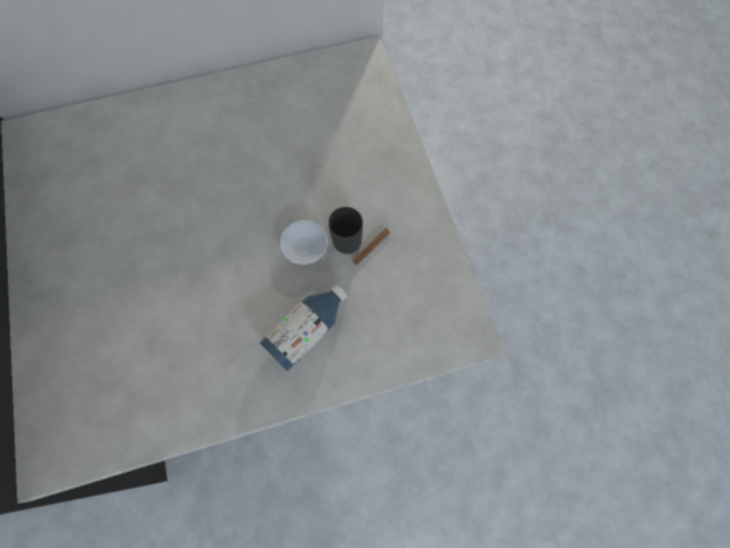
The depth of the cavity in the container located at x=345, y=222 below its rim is 3 inches.
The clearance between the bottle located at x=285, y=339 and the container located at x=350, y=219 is 3 inches.
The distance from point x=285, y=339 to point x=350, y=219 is 10 inches.
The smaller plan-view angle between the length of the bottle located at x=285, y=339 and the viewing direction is 43 degrees.
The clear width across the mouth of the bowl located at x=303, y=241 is 3 inches.
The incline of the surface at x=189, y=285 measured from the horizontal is 0 degrees.
